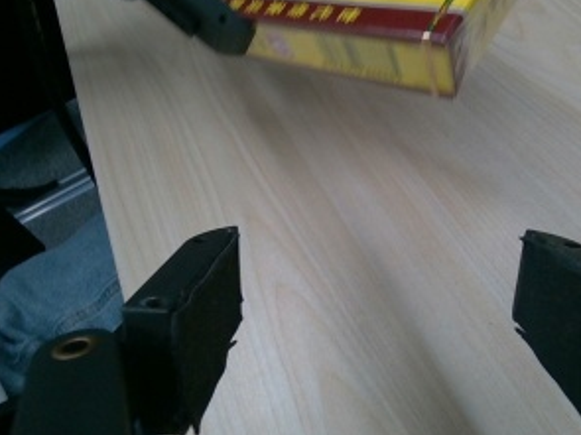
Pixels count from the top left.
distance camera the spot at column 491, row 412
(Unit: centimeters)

~13.4 cm

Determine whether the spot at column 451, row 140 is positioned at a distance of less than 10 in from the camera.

yep

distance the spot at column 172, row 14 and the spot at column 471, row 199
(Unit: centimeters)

~13.8 cm

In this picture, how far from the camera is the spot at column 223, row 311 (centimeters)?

~8.7 cm

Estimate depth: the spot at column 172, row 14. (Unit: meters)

~0.165 m

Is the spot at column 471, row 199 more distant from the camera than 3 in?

yep

